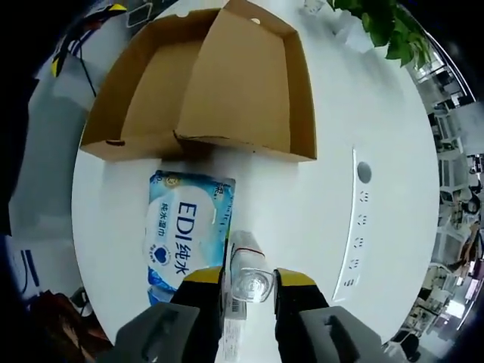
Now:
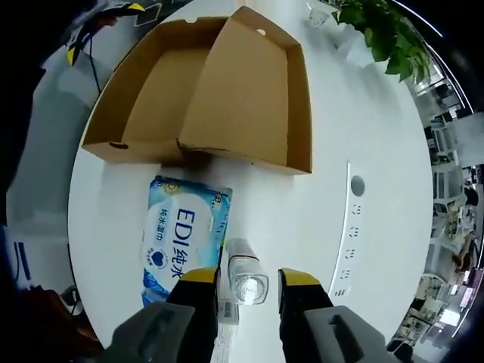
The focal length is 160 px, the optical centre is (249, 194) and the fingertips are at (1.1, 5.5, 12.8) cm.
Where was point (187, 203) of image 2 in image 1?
[188, 196]
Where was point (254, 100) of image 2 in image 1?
[252, 88]
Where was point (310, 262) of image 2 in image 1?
[316, 254]
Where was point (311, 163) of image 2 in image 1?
[316, 150]
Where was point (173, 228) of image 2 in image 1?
[175, 223]
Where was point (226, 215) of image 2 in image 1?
[230, 207]
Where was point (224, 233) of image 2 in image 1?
[228, 225]
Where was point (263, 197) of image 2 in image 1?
[267, 186]
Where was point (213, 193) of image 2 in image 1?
[215, 185]
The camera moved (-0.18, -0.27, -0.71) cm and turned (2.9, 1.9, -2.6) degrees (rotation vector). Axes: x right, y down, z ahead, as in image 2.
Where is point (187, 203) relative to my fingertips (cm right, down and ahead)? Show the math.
Match in image 1: (188, 196)
Lens distortion: small
Without the rotation = (188, 196) rotated by (-2.9, -1.9, 2.6) degrees = (182, 201)
Shift in x = 182 − 187 = -5 px, too small to triangulate
Estimated depth ≈ 15.2 cm
Right of the camera ≈ -6.3 cm
Down from the camera ≈ 0.9 cm
Offset = (right, down, depth) − fingertips = (-6.3, 0.9, 15.2) − (1.1, 5.5, 12.8) = (-7.4, -4.6, 2.4) cm
Would the fingertips close on that exact spot? no
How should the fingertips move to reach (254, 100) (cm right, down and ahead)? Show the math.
Match in image 1: (252, 88)
Lens distortion: too large to triangulate
Estimated depth ≈ 19.6 cm
Right of the camera ≈ 0.7 cm
Down from the camera ≈ -13.1 cm
Offset = (right, down, depth) − fingertips = (0.7, -13.1, 19.6) − (1.1, 5.5, 12.8) = (-0.4, -18.6, 6.8) cm
Would the fingertips close on that exact spot? no
